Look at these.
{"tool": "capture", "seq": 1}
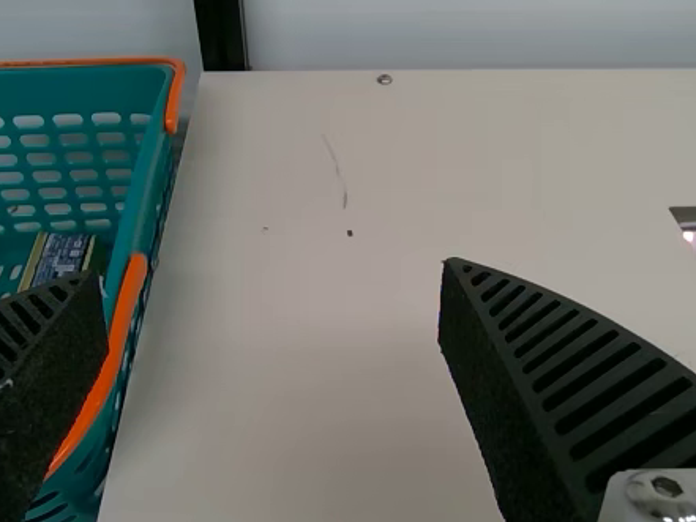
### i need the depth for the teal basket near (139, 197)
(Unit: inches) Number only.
13.3

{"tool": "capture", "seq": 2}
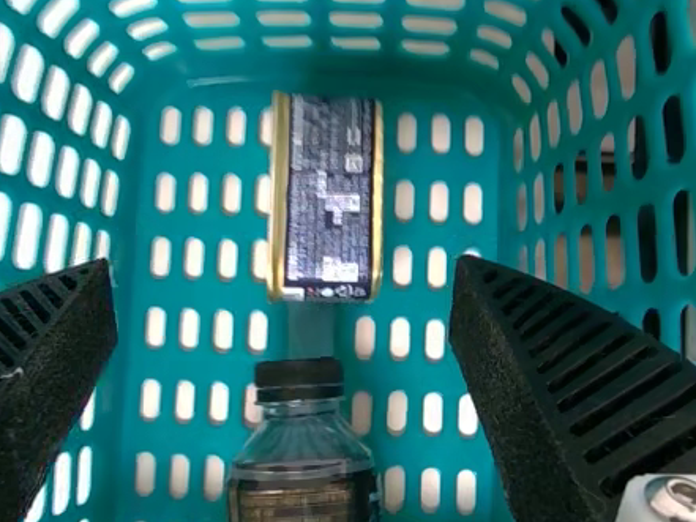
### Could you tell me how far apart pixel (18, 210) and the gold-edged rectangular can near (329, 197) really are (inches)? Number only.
5.0

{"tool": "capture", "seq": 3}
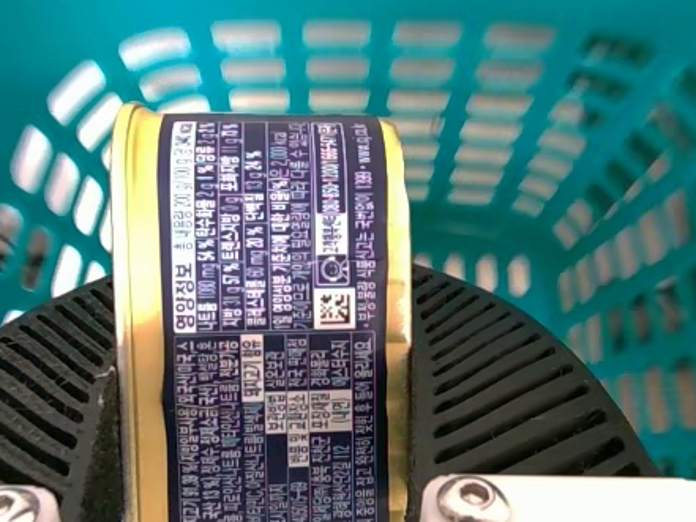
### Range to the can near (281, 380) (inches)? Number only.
4.1

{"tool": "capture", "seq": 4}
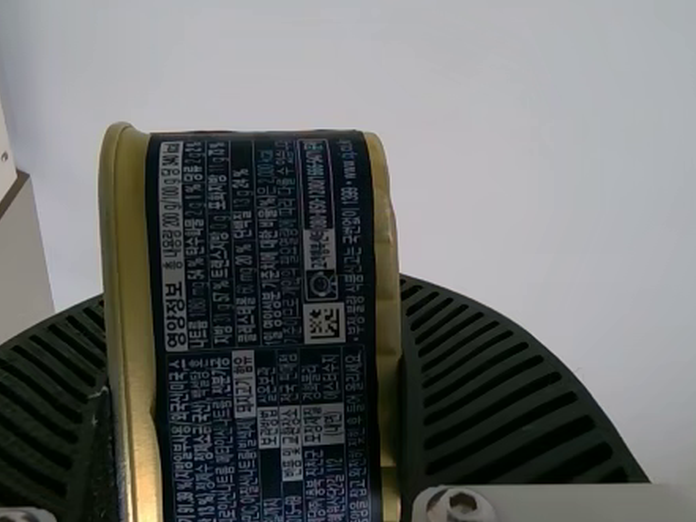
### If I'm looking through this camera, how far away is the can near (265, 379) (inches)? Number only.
4.0

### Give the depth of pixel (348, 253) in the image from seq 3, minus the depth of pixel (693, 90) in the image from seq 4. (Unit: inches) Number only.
-22.8

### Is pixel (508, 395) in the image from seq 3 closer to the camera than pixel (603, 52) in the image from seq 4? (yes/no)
Yes

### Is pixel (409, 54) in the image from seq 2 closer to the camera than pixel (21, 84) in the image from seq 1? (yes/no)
Yes

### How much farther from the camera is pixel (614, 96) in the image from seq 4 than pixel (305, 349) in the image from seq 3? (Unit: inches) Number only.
23.2

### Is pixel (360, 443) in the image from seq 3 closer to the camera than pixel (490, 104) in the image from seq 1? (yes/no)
Yes

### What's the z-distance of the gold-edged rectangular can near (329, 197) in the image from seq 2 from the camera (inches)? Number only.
10.5

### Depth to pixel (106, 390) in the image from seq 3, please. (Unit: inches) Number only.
3.6

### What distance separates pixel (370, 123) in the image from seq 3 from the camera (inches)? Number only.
4.3

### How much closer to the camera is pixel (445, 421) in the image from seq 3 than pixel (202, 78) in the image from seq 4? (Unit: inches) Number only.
24.8

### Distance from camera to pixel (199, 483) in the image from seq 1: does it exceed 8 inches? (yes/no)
Yes

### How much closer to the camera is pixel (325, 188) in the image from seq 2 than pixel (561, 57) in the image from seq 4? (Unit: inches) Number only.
15.6

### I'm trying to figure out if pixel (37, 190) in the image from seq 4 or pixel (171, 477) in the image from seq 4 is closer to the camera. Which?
pixel (171, 477) in the image from seq 4

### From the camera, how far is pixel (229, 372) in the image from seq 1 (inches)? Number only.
13.5

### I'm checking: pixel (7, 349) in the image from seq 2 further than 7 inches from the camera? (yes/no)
No

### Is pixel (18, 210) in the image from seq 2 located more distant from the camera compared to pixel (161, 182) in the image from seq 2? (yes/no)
No

